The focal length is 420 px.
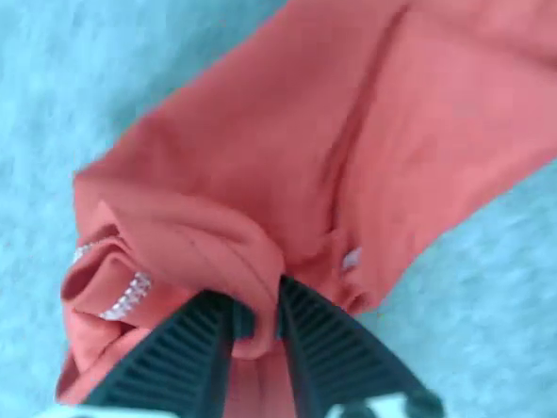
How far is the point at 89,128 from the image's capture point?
204mm

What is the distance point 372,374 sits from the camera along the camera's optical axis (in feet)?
0.278

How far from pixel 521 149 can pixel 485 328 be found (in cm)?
10.1

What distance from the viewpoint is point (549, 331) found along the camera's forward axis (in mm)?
224

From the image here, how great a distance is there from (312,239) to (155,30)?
116mm

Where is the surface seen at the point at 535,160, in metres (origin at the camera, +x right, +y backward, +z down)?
(0.107, -0.176, -0.020)

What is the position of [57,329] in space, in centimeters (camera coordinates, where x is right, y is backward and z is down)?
(-11.8, -23.0, 6.4)

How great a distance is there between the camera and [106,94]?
19.9 centimetres

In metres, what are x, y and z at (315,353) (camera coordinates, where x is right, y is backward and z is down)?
(0.008, -0.094, 0.032)

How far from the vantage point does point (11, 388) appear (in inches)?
9.47

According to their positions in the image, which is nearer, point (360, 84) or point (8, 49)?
point (360, 84)

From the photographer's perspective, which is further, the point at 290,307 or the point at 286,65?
the point at 286,65

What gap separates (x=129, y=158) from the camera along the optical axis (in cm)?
16.0

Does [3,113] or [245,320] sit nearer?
[245,320]

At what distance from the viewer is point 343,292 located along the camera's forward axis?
0.639 feet

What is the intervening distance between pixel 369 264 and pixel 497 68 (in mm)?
96

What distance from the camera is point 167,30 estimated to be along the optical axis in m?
0.191

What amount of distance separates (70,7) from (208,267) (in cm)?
14.5

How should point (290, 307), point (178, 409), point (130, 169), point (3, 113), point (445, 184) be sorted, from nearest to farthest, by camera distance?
point (178, 409)
point (290, 307)
point (130, 169)
point (445, 184)
point (3, 113)

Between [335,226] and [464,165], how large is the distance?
60mm

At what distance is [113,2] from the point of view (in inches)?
7.40

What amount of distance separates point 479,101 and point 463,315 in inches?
4.46

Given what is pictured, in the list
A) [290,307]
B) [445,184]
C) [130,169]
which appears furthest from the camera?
[445,184]
